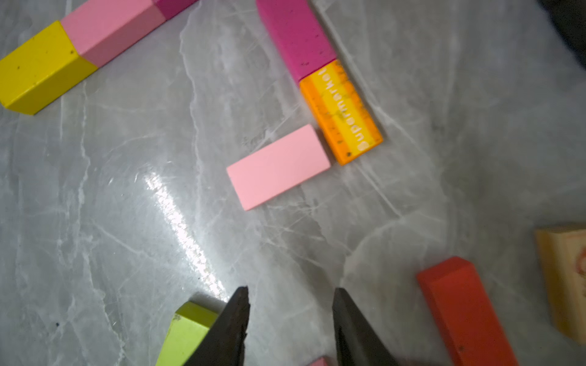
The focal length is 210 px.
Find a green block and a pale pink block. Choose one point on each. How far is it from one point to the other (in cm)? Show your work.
Green block: at (192, 322), depth: about 12.5 cm
Pale pink block: at (285, 163), depth: about 12.9 cm
Gap across the image: about 10.7 cm
Depth gap = 12.9 - 12.5 = 0.4 cm
Distance = sqrt(gap across the image^2 + depth gap^2) = sqrt(10.7^2 + 0.4^2) = 10.7 cm
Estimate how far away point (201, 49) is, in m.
0.150
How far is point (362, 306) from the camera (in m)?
0.136
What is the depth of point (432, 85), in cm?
14.3
